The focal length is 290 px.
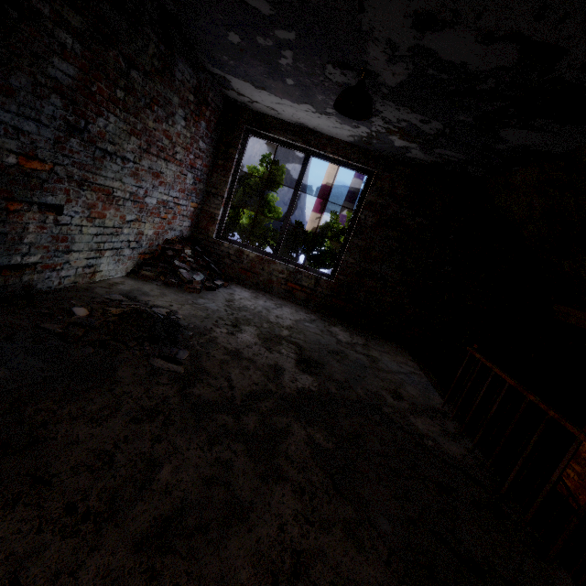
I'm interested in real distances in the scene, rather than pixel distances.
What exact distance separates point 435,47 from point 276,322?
3554 millimetres

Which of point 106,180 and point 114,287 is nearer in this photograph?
point 106,180

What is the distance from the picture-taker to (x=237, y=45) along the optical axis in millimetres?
3449

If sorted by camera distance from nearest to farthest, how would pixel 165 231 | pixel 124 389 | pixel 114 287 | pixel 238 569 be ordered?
pixel 238 569
pixel 124 389
pixel 114 287
pixel 165 231

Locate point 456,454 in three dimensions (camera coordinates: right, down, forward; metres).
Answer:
(1.52, 1.50, 2.72)

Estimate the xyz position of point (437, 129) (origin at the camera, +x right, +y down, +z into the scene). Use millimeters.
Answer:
(1851, -2097, 3760)

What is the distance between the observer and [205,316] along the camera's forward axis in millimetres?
3820

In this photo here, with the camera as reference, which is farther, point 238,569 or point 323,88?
point 323,88

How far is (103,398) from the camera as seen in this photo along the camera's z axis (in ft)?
6.33

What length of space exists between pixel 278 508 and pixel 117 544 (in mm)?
774

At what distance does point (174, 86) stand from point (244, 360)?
366 centimetres

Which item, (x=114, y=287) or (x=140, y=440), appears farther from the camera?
(x=114, y=287)

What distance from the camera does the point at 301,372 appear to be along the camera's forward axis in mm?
3242

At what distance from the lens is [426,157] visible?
4.81 metres

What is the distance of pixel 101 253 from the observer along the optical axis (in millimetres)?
3629

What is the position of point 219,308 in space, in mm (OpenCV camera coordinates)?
(-1077, 221, 4281)

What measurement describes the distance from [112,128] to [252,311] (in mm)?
2848

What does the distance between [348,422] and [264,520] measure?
1276 millimetres

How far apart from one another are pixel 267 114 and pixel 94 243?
12.5 feet

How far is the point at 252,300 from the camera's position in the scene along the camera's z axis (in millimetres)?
5195

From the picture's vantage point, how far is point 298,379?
10.1 ft

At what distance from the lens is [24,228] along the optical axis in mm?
2602

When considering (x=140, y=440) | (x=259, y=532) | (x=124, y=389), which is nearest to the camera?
(x=259, y=532)
